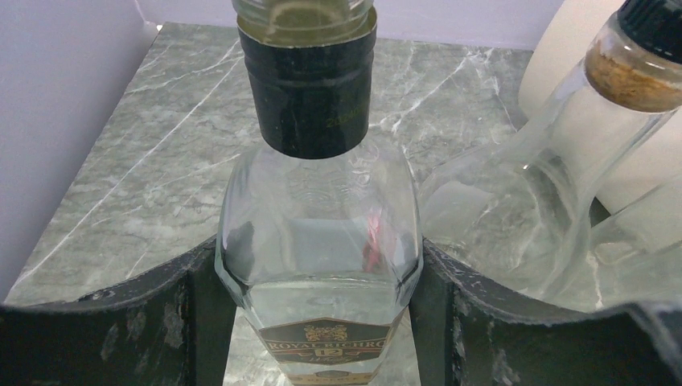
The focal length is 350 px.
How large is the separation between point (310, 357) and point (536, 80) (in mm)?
278

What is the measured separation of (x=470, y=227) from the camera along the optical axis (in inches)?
12.62

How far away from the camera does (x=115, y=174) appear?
351 mm

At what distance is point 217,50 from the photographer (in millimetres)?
449

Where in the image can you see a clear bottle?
(318,201)

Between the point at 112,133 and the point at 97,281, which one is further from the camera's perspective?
the point at 112,133

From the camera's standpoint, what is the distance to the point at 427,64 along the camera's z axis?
1.444 feet

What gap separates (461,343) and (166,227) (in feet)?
1.019

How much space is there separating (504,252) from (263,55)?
0.985 feet

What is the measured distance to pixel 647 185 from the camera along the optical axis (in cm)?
22.2

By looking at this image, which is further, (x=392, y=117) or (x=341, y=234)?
(x=392, y=117)

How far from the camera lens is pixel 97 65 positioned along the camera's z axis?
402 mm

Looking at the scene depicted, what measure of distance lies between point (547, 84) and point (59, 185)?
0.471 m

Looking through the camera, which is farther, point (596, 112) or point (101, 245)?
point (101, 245)

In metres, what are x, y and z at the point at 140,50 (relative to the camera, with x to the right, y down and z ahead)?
(-0.270, -0.196, 0.465)

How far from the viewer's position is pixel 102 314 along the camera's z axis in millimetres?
57

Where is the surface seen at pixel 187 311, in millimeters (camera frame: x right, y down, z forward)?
(-38, 29, 85)

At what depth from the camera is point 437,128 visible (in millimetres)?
388
